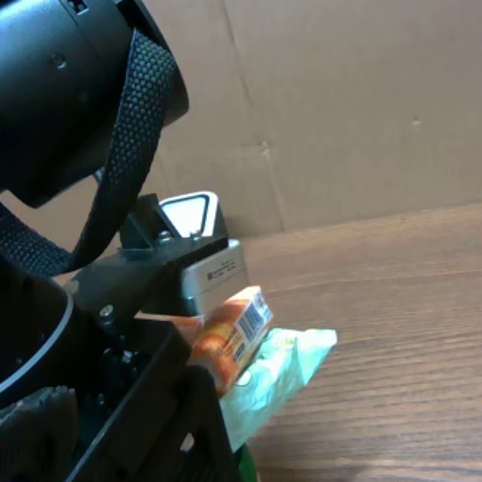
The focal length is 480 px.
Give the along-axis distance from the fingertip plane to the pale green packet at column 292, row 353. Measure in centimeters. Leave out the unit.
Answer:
11.7
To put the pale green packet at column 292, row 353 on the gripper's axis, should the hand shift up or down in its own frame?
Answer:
down
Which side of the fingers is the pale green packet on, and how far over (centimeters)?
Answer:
left: 0.4
